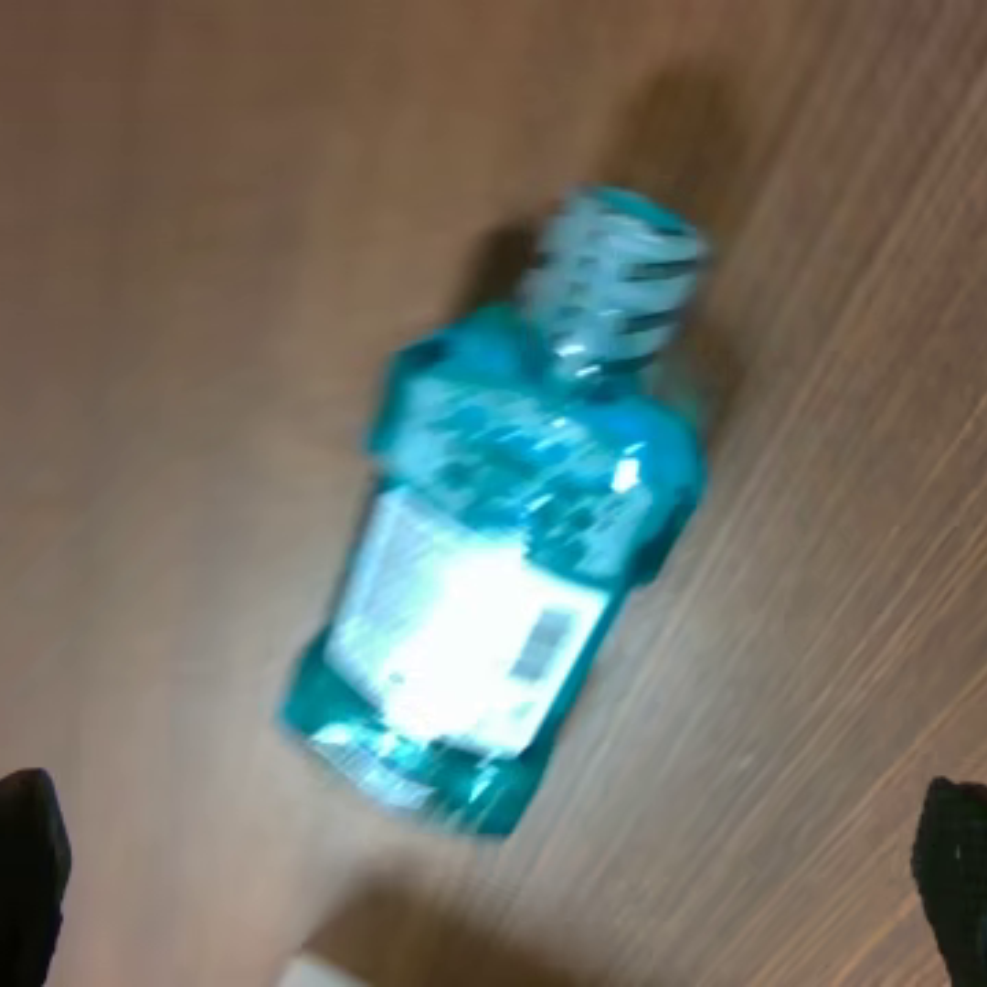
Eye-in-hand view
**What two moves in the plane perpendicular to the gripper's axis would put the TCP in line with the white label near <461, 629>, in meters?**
Left: 0.012 metres, down: 0.045 metres

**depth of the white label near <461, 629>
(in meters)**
Around 0.209 metres

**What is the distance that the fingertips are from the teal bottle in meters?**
Around 0.100 metres

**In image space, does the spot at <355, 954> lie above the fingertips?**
No

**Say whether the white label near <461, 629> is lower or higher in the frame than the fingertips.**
Higher

